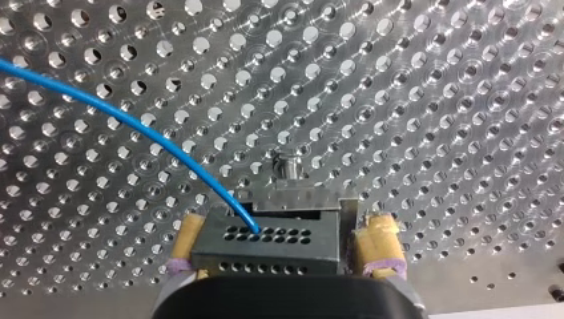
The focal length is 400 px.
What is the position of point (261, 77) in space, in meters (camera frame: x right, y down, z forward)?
(-0.013, -0.053, 0.229)

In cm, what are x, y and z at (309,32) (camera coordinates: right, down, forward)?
(1.4, -7.5, 21.8)

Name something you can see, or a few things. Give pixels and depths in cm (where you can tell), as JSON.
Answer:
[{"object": "blue cable", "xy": [133, 125]}, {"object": "dark grey connector", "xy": [266, 245], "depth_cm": 10.9}]

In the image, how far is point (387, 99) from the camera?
0.238 metres

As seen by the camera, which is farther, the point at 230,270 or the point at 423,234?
the point at 423,234

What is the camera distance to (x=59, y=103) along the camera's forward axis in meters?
0.234

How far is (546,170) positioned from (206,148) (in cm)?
22.4

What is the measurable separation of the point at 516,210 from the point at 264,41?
8.31 inches

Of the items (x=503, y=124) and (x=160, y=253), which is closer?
(x=503, y=124)

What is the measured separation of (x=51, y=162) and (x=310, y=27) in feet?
0.591

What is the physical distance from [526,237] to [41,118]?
33.7 centimetres

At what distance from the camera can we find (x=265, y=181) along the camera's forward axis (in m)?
0.266

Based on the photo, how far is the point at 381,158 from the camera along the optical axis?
0.259 metres

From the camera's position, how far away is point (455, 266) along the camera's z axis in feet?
1.013

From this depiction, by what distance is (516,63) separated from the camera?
230 millimetres

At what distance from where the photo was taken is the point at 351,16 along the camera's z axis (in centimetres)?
21.4

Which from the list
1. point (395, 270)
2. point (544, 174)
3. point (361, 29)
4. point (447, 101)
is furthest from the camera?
point (544, 174)

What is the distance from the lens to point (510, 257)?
306 millimetres
